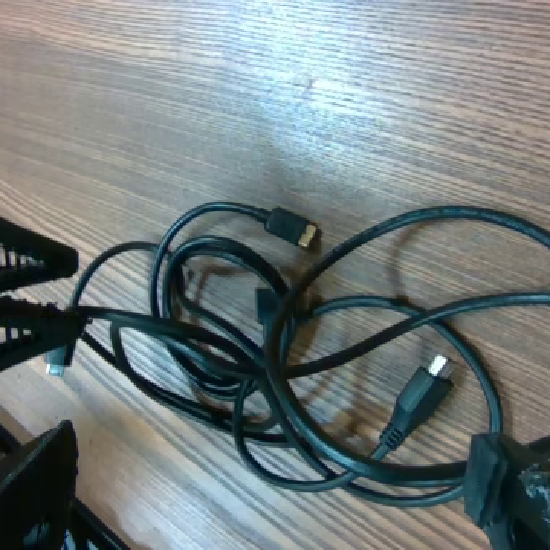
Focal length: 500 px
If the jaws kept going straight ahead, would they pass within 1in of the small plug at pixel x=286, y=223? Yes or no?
Yes.
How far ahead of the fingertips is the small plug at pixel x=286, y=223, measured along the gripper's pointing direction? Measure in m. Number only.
0.181
